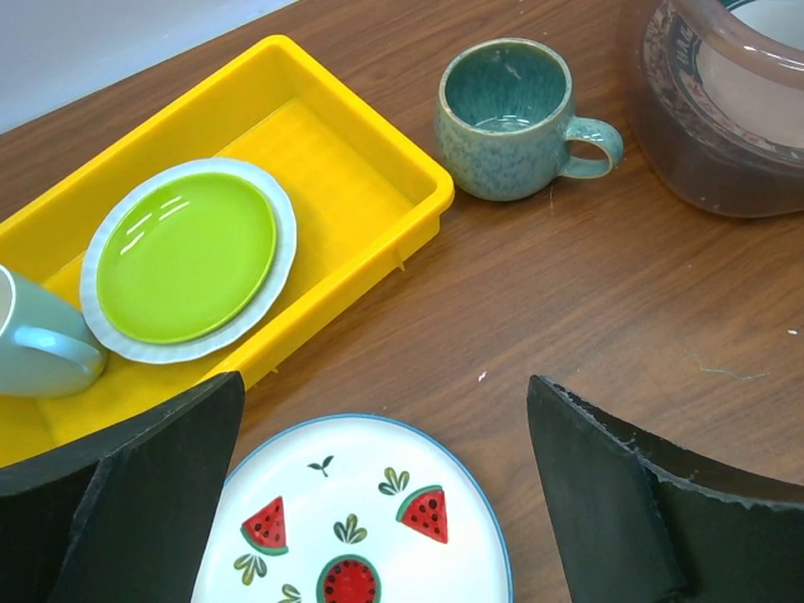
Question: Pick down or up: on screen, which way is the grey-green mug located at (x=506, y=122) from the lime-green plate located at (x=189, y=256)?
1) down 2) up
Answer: 2

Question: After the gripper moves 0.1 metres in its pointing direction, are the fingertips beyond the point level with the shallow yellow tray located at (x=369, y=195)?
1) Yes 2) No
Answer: 2

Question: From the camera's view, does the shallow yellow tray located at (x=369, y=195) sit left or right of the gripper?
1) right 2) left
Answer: 2

